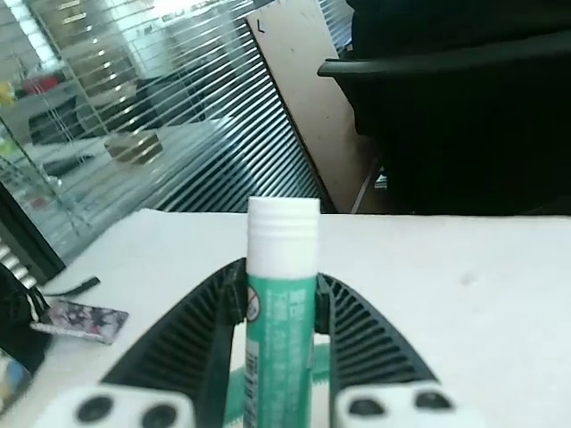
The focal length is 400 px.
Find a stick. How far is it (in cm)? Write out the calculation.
Location: (281, 294)
Endpoints: (247, 312), (314, 313)
Size in pixels = √((314 − 247)² + (313 − 312)²) = 67 px
Actual size ≈ 2.1 cm
Distance = focal length × actual size ÷ size in pixels = 400 × 2.1 ÷ 67 = 12.5 cm
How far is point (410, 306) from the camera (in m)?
0.349
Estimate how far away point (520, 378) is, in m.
0.284
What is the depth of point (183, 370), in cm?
8.6
